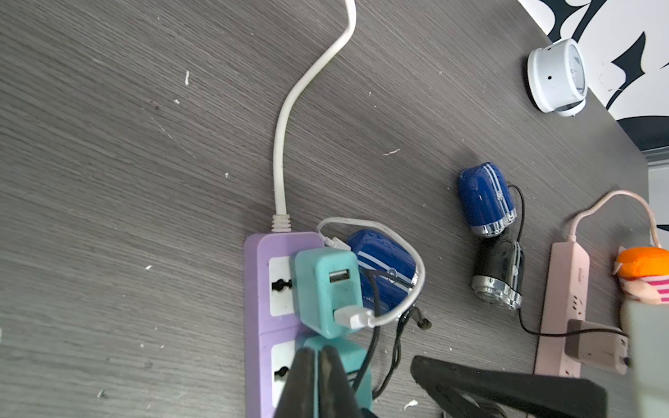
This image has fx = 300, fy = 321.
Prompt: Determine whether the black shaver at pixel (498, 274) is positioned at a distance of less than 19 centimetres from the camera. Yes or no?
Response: No.

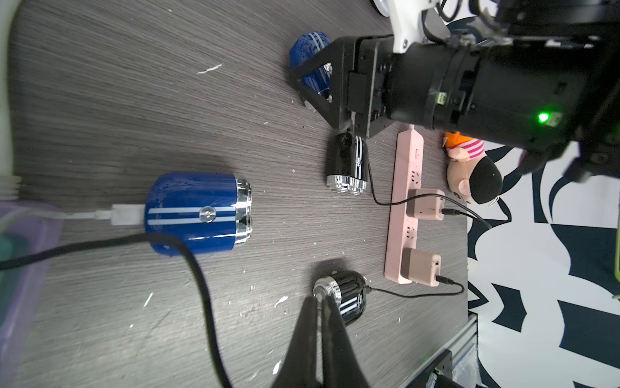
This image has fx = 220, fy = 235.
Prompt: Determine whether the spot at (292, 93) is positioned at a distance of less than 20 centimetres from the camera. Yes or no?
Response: No.

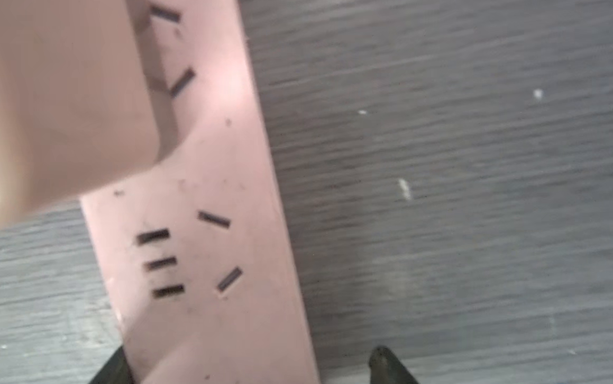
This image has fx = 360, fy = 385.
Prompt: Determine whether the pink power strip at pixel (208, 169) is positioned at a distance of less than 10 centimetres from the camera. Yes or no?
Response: Yes.

